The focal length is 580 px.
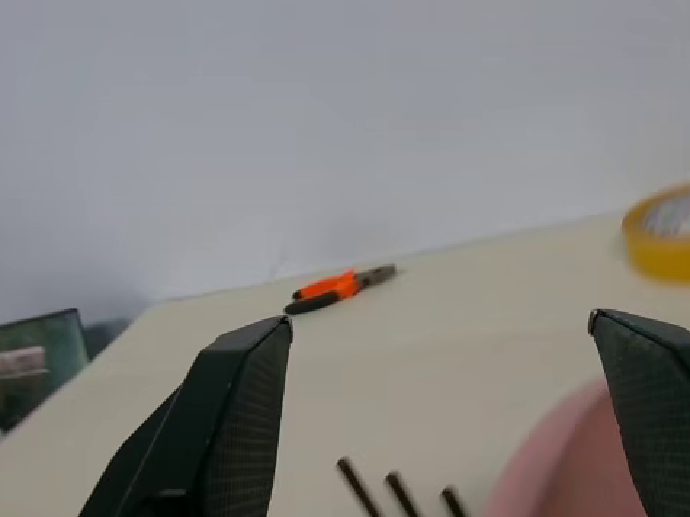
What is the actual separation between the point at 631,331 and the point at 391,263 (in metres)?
0.624

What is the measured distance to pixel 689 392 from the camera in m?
0.070

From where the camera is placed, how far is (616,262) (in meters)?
0.507

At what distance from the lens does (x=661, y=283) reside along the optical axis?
1.495ft

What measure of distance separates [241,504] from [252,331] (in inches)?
1.05

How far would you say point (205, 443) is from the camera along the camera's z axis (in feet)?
0.211

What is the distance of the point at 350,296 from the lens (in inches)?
26.75

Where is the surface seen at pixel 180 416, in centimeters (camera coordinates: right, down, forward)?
(-1.9, 1.9, 6.9)

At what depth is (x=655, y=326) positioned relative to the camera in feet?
0.279

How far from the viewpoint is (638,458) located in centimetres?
8.6

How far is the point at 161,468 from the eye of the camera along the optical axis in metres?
0.062

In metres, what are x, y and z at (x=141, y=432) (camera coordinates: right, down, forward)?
(-0.024, 0.021, 0.068)

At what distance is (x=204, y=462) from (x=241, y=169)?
0.721 m

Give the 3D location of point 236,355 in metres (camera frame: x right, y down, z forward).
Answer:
(-0.015, 0.013, 0.079)

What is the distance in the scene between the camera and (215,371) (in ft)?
0.248
